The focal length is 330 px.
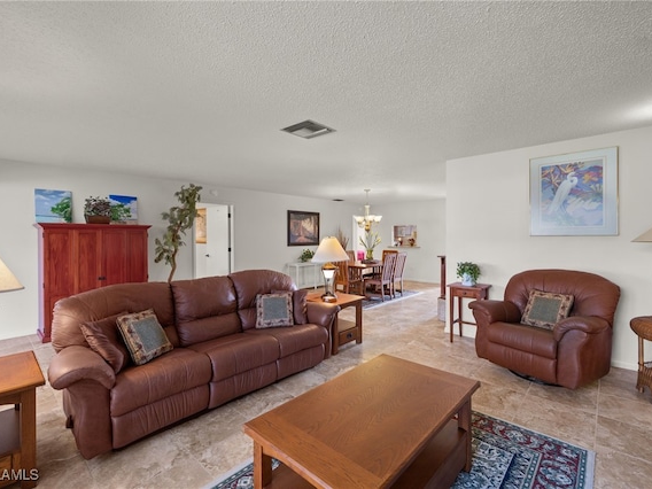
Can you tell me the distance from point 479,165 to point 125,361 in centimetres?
422

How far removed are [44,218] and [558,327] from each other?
19.9 ft

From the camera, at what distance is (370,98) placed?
2425mm

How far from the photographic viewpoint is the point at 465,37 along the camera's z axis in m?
1.71

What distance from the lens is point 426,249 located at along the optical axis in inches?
359

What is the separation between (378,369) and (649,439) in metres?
1.76

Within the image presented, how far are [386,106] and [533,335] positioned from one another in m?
2.29

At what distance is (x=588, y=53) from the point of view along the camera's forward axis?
1864 mm

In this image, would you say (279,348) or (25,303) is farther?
(25,303)

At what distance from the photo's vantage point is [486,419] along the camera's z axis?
2.31 meters

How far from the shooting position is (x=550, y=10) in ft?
5.00

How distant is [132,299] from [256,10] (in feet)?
7.34

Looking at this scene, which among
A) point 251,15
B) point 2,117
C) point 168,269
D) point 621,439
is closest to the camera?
point 251,15

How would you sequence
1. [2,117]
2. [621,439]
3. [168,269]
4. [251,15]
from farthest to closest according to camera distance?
[168,269]
[2,117]
[621,439]
[251,15]

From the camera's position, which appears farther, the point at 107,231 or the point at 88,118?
the point at 107,231

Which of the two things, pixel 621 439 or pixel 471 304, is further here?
pixel 471 304

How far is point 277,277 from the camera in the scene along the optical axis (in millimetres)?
3600

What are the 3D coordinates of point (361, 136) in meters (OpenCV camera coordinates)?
(0.36, -1.10, 3.32)

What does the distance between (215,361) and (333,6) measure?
2309 millimetres

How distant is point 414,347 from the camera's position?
3.84 meters

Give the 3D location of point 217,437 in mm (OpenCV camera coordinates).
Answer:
(-712, 1273, 2149)

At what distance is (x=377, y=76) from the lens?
2.11m

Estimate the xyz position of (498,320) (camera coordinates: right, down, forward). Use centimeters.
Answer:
(167, 74, 314)
